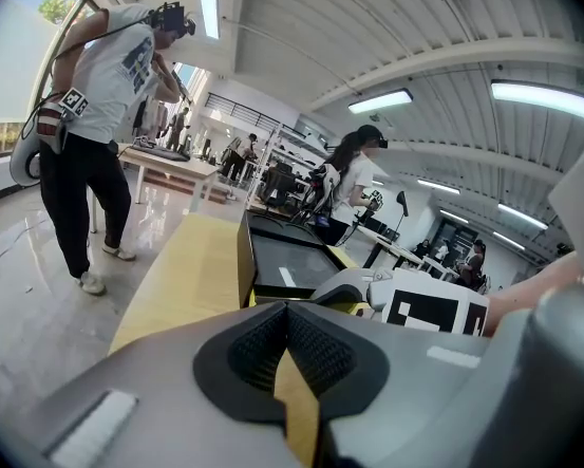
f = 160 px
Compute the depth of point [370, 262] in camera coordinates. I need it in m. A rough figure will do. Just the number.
9.9
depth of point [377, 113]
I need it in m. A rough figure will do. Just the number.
10.4
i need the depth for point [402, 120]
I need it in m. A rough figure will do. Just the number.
9.7
